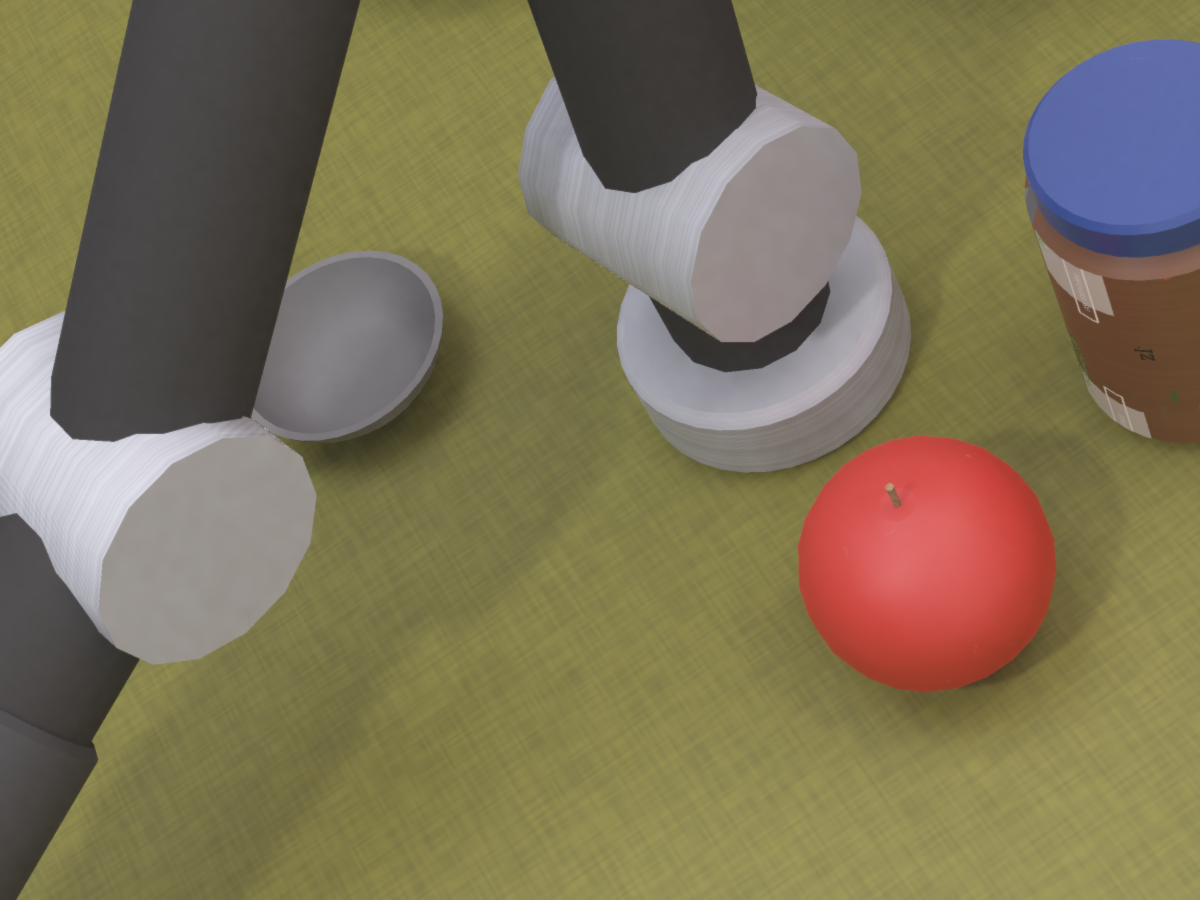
Pixel column 121, row 347 and the bowl at column 349, row 347: which of them is farther from the lens? the bowl at column 349, row 347
Pixel column 1068, row 225 and pixel column 1020, row 174: which of them is farther from the lens? pixel column 1020, row 174
Pixel column 1190, row 811 and pixel column 494, row 537: which of them is farther from the lens? pixel column 494, row 537
How far from the camera would you say pixel column 589, row 198 is? approx. 0.780 metres
Can you tell how far pixel column 1059, row 293 is from the camera? approx. 0.770 metres
